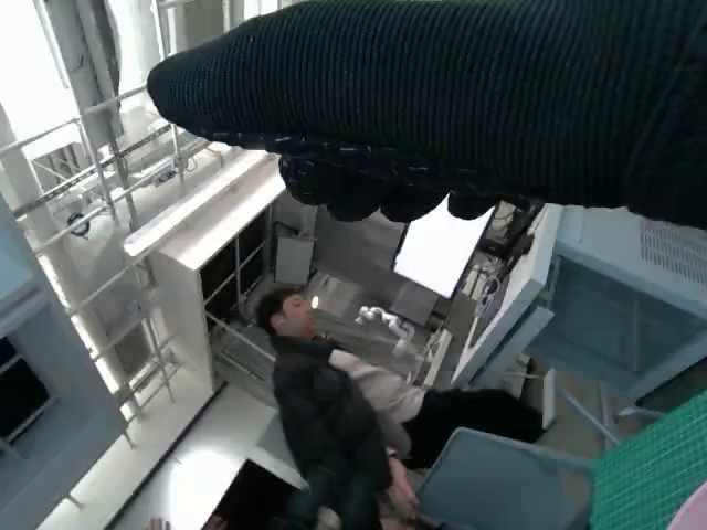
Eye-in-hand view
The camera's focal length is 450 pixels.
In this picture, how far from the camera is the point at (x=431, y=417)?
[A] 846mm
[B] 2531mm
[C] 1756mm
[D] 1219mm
[D]
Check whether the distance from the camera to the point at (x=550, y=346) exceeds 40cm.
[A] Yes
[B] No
[A]
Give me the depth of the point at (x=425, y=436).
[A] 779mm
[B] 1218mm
[B]
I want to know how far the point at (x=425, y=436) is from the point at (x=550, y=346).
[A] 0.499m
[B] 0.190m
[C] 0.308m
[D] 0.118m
[A]
